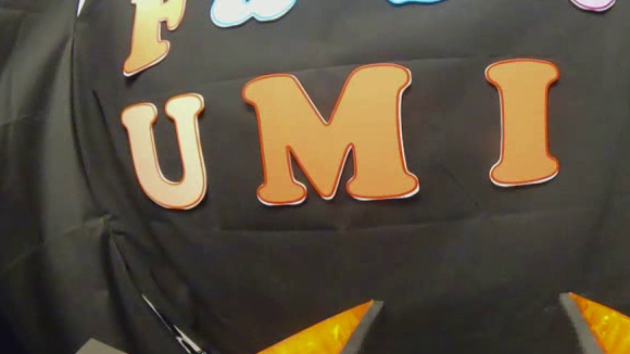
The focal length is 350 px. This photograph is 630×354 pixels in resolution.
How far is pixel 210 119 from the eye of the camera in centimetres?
81.3

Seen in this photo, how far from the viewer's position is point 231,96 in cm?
79.0

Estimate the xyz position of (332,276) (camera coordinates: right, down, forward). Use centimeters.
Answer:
(2.7, 27.1, 82.3)

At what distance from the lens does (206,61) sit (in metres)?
0.794

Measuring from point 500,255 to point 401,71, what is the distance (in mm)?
535

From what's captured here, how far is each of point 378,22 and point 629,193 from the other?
2.570 feet

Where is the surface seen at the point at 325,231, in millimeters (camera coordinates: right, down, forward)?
(18, 141, 801)

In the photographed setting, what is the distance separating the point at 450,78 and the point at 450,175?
9.48 inches

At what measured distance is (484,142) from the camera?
677mm

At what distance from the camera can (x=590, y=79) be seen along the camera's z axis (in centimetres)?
59.4

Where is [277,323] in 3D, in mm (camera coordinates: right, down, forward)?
(-150, 459, 915)

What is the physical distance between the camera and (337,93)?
28.83 inches

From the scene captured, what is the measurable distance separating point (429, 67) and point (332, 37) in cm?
23.0

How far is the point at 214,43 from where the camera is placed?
2.574ft

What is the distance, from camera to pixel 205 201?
86.3cm

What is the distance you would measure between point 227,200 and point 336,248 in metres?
0.293

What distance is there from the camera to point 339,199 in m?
0.776

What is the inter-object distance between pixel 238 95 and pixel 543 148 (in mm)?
714

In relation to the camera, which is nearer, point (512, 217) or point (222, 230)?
point (512, 217)

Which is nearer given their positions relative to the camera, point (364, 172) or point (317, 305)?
point (364, 172)

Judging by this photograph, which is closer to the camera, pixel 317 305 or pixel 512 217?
pixel 512 217
